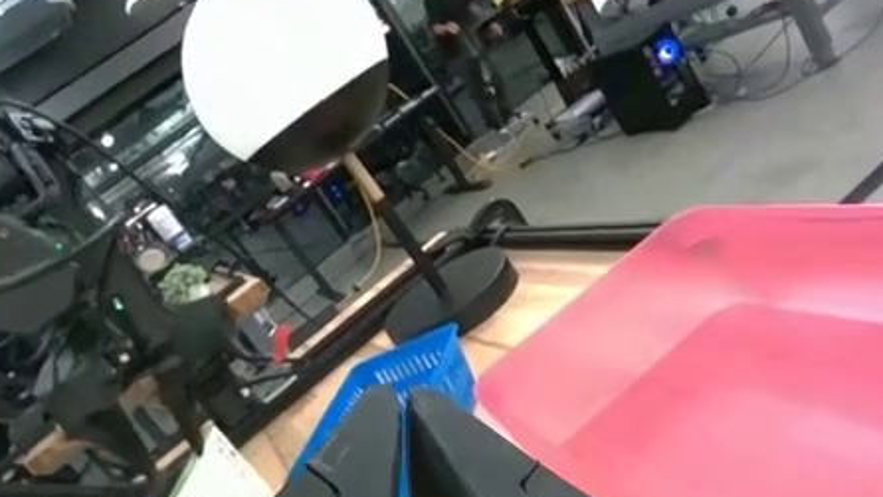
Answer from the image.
Laying a cloth over one half of the frame, right or left, which half leaves the part of the pink bin at (x=747, y=391) covered?
Right
If this photo were flipped top-to-bottom, on which side would the pink bin at (x=747, y=391) appear, right or left?
Right
